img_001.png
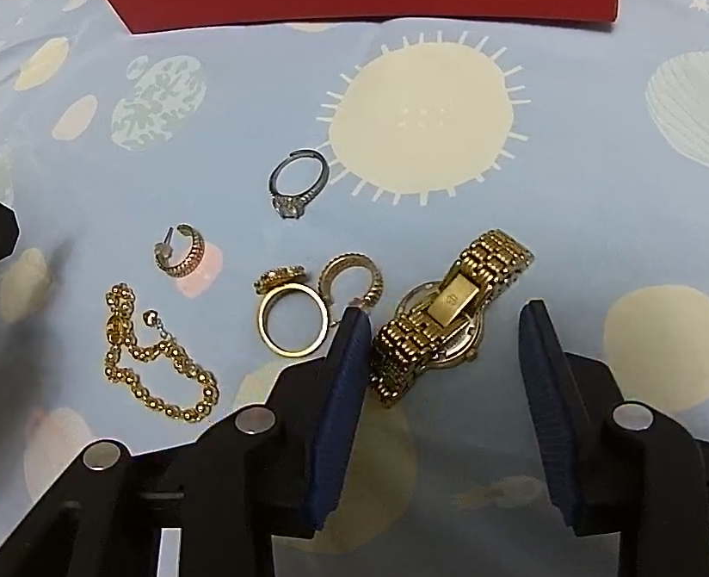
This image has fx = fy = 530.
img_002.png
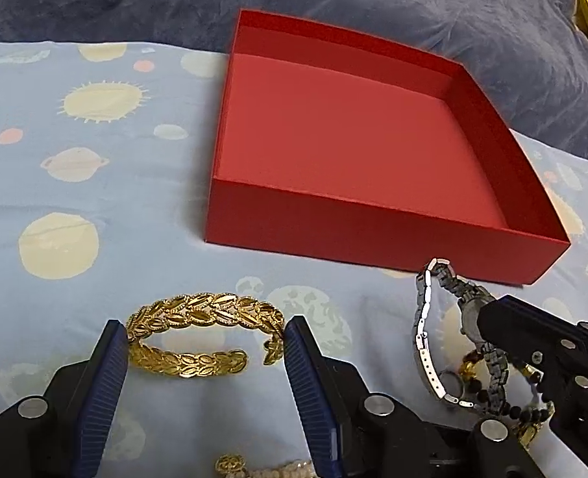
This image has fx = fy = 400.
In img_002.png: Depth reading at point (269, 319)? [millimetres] 127 millimetres
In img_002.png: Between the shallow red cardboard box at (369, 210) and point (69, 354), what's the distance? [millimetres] 158 millimetres
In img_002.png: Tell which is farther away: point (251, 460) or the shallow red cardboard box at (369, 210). The shallow red cardboard box at (369, 210)
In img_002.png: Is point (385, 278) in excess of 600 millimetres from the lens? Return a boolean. False
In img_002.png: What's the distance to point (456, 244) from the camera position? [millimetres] 222 millimetres
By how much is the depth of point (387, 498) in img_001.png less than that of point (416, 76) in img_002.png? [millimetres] 267 millimetres
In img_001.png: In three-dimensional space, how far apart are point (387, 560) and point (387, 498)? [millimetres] 16 millimetres
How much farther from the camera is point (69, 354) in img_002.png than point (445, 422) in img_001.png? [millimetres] 32 millimetres
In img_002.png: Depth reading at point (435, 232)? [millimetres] 213 millimetres
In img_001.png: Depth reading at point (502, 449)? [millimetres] 116 millimetres
